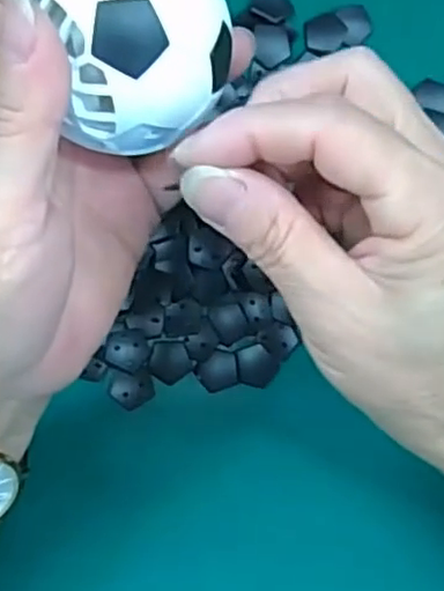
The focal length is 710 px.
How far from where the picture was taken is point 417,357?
18.7 centimetres

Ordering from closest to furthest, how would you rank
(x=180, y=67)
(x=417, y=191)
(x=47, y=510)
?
(x=417, y=191) → (x=180, y=67) → (x=47, y=510)

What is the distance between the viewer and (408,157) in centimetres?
17.8

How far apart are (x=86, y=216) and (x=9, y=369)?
5.6 cm

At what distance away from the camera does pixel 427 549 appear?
0.30m

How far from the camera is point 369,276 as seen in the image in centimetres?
19.2

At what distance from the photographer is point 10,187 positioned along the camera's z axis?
18.8cm

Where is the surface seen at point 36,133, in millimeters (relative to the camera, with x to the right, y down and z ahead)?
(-47, -41, 186)

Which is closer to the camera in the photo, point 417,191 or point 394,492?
point 417,191

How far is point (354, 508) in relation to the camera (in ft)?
1.01

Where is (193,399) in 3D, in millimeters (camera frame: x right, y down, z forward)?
(-12, 46, 312)

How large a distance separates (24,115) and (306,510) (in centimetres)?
20.9

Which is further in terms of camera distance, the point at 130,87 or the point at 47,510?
the point at 47,510

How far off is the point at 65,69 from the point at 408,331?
0.11 m

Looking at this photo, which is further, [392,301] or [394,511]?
[394,511]

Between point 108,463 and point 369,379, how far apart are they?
0.15 metres

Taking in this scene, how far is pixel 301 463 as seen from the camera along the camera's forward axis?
12.29 inches

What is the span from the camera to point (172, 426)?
1.022 ft

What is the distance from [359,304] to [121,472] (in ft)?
0.53

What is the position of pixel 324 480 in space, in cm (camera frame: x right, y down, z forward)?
(4.6, 8.2, 31.1)

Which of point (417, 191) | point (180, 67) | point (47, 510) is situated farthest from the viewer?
point (47, 510)

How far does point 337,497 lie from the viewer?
12.22 inches

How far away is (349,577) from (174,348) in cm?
12.8
